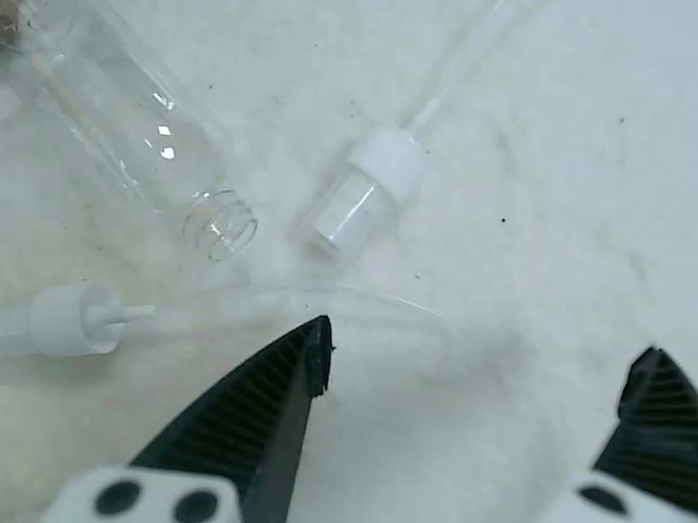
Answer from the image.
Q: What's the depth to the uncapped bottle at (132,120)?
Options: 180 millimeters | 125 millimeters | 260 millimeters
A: 180 millimeters
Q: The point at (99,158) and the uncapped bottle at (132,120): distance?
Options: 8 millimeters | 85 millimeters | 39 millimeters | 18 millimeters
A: 18 millimeters
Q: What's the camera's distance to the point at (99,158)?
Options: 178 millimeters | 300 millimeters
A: 178 millimeters
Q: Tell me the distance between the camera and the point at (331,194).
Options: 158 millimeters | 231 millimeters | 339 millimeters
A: 158 millimeters
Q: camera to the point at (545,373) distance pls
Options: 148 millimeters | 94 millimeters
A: 148 millimeters
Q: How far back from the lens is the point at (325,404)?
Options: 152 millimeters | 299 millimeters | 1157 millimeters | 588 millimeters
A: 152 millimeters
